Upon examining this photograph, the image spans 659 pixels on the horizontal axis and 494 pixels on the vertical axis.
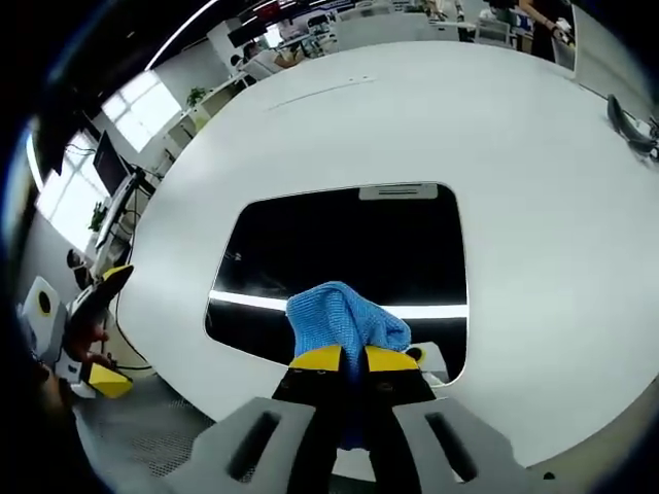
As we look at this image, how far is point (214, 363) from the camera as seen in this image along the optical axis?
0.528ft

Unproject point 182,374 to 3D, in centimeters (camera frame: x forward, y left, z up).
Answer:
(16.5, 17.8, -13.9)

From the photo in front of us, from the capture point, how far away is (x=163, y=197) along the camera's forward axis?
435 mm

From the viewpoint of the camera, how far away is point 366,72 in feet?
1.28

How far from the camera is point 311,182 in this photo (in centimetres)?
22.9

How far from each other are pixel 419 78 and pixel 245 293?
1.543 feet

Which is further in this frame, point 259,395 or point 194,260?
point 194,260

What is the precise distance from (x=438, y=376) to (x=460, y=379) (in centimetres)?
1.7

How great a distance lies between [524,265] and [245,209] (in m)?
0.29

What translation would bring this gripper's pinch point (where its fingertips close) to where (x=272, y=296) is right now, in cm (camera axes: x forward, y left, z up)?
(4.4, 6.8, 1.7)

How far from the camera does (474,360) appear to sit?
107mm

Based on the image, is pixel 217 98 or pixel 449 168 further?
pixel 217 98

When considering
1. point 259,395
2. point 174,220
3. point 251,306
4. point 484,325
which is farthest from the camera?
point 174,220

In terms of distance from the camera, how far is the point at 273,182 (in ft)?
0.83

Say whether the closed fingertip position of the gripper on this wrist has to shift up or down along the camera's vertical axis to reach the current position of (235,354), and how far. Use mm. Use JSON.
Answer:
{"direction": "down", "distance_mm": 37}

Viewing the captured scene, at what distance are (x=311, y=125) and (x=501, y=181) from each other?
11.18 inches

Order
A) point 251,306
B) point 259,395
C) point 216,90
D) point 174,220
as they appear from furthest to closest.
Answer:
point 216,90 → point 174,220 → point 251,306 → point 259,395

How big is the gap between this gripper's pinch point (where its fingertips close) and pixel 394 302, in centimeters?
3.5

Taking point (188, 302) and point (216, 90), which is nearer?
point (188, 302)

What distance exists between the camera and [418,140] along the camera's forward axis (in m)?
0.21

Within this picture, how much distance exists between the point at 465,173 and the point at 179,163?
2.572 feet

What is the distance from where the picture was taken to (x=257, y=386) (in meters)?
0.14

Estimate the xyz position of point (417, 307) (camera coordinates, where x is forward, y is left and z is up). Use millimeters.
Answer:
(133, -51, -37)

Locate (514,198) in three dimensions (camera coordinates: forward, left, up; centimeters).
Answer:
(14.6, -15.8, 4.8)

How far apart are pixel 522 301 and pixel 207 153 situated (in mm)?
633

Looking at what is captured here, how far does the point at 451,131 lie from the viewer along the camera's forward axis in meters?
0.21

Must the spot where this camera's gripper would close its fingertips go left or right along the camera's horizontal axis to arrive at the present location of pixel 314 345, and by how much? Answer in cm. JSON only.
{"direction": "left", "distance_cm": 2.7}
